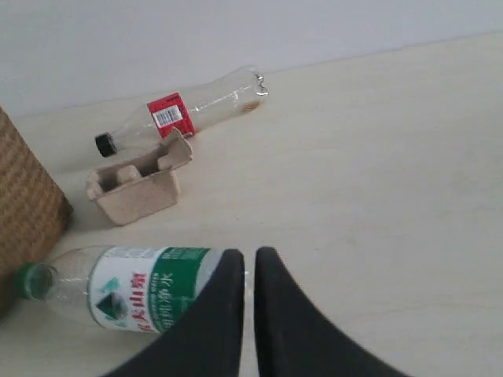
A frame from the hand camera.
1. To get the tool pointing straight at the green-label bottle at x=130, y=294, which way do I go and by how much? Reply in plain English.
To line the gripper up with the green-label bottle at x=130, y=294, it should move 8.5 cm to the left and 11.0 cm down.
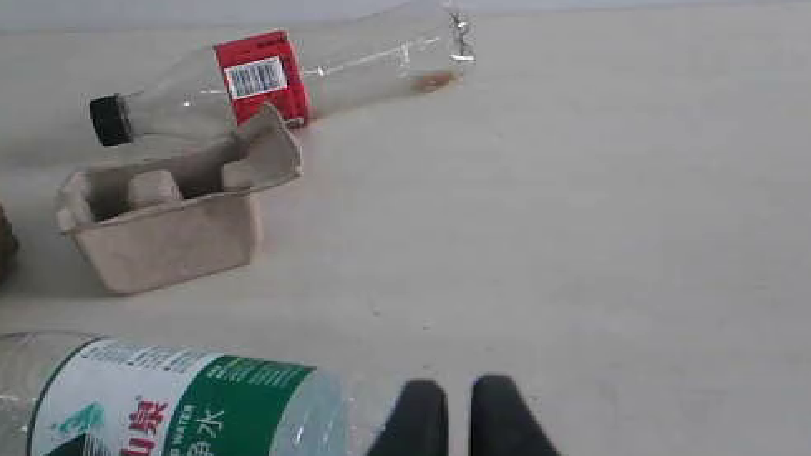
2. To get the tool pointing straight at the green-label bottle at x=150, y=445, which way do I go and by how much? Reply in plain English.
To line the gripper up with the green-label bottle at x=150, y=445, it should move 10.0 cm to the left and 9.3 cm down.
